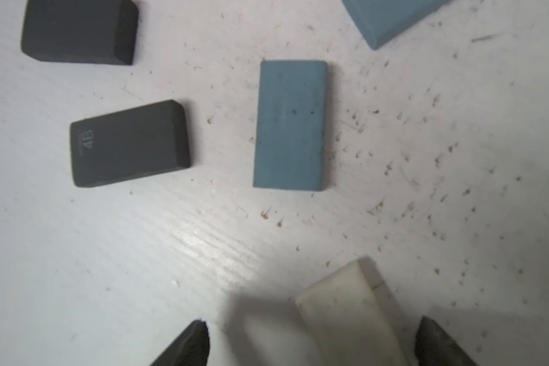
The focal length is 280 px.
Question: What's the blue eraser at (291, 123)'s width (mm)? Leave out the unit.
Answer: 25

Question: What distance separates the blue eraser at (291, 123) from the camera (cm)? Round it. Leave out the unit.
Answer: 10

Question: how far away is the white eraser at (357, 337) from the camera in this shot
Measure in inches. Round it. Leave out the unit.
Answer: 4

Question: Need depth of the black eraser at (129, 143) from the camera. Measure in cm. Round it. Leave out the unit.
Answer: 11

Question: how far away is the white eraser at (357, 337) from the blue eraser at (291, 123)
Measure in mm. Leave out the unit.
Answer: 73

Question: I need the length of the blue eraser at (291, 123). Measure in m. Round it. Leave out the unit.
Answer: 0.04

